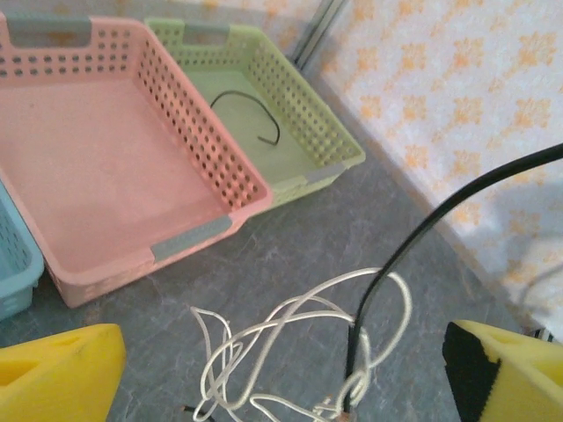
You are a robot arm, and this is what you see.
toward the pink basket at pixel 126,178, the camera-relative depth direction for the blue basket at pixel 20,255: farther
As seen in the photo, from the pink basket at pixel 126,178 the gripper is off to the right.
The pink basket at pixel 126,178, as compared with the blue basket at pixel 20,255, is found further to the right in the image.
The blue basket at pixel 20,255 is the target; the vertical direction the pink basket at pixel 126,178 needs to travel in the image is down.
